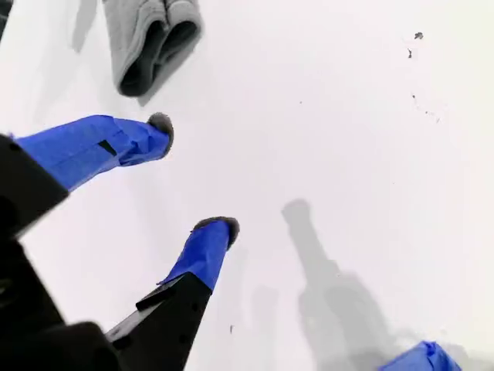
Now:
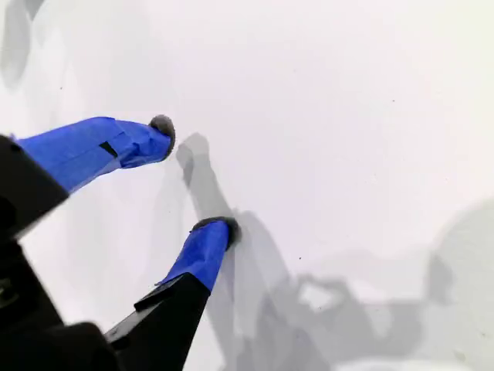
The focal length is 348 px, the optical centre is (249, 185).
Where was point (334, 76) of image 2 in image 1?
[340, 161]
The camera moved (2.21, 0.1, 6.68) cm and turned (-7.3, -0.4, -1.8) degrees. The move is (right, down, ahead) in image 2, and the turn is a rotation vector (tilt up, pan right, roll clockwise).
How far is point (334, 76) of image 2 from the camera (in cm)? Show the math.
In image 1: (340, 161)
Lens distortion: small
Corrected for the turn = (340, 161) rotated by (7.3, 0.4, 1.8) degrees = (346, 119)
Disparity in y = 119 - 76 = 43 px
Pixels from centre = 119 - 185 = -66 px
Depth = (focal length × move down - pixels from centre × move ahead) / disparity = (348 × 0.1 - (-66) × 6.68) / 43 = (34.8 - (-440.88)) / 43 = 475.68 / 43 = 11.1 cm
